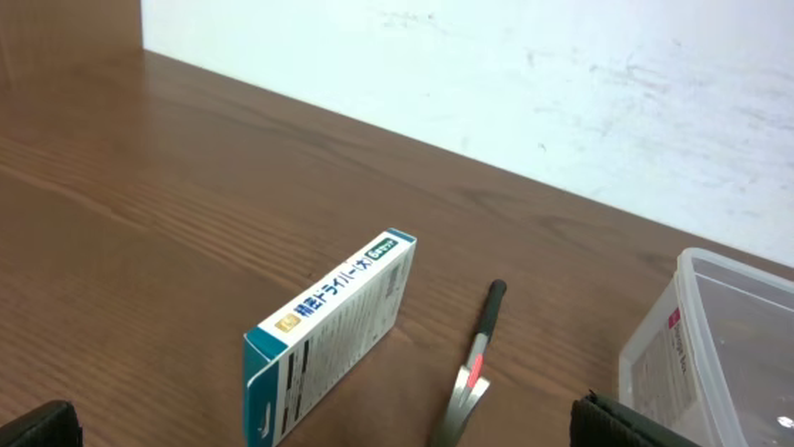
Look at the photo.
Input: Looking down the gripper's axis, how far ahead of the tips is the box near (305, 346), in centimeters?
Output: 10.9 centimetres
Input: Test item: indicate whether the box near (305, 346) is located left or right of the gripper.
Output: left
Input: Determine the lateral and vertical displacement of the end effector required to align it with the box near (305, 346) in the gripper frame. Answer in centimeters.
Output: 1.7 centimetres to the left and 6.3 centimetres down
